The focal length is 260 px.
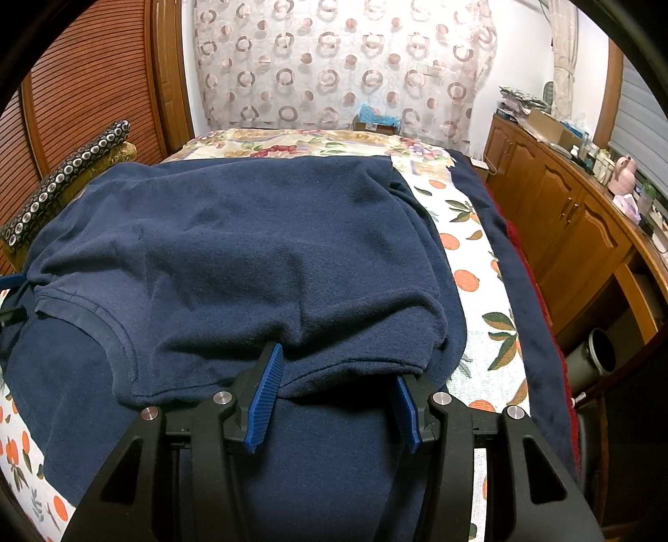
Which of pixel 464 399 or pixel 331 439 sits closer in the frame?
pixel 331 439

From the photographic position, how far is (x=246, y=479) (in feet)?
0.26

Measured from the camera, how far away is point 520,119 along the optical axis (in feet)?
3.50

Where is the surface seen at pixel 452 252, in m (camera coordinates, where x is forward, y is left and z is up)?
(0.201, -0.098, 0.027)

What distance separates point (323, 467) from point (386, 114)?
200.7 centimetres

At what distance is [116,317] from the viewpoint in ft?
0.38

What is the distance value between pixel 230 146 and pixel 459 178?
1.01 metres

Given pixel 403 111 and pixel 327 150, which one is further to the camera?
pixel 403 111

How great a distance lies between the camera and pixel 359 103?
1.54 m

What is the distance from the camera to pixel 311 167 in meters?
0.20

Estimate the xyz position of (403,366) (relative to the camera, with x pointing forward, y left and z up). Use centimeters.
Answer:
(9.4, -2.6, -3.1)

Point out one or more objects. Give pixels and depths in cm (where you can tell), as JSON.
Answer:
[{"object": "grey pot", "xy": [597, 355]}, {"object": "wooden cabinet", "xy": [564, 217]}, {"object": "dark blanket strip", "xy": [522, 292], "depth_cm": 51.8}]

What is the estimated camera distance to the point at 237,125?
5.754 feet

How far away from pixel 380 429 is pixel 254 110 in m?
2.21

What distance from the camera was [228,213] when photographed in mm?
181

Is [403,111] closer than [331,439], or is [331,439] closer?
[331,439]

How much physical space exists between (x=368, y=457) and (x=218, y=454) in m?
0.06

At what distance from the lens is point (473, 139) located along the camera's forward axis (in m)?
1.53
